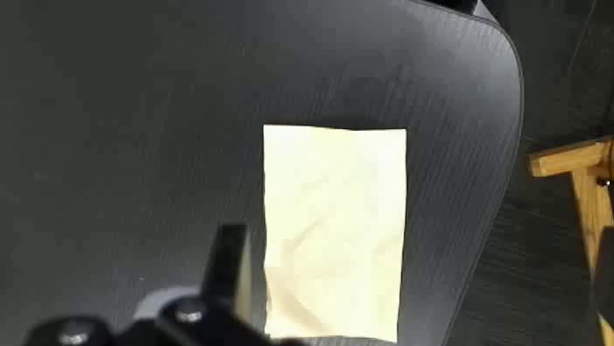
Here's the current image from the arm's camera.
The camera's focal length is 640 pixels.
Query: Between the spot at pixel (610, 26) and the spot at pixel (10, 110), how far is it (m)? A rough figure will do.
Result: 1.23
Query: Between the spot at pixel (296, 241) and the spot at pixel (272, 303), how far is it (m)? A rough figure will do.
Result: 0.05
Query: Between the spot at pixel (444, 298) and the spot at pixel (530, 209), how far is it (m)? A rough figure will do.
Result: 1.00
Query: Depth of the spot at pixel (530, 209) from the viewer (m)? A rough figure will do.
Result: 1.43
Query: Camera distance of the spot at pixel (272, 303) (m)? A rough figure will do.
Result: 0.51
